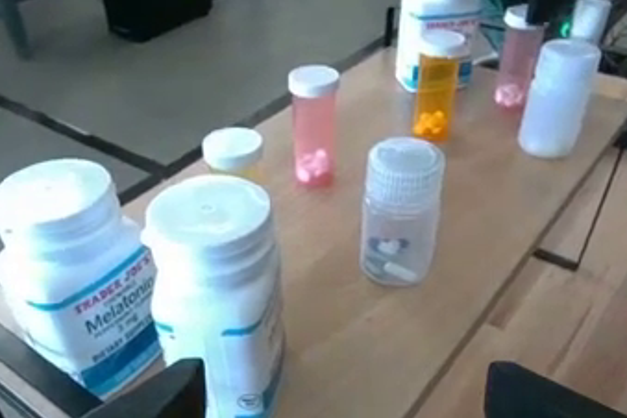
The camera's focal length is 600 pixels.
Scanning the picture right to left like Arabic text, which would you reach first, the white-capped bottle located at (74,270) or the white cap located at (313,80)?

the white cap

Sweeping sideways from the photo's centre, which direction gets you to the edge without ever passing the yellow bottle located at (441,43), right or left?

left

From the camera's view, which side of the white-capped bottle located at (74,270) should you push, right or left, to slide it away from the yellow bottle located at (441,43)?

right

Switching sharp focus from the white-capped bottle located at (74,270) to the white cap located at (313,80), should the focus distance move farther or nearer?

farther

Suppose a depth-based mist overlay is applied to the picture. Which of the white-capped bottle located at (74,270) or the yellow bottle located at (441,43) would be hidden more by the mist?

the yellow bottle

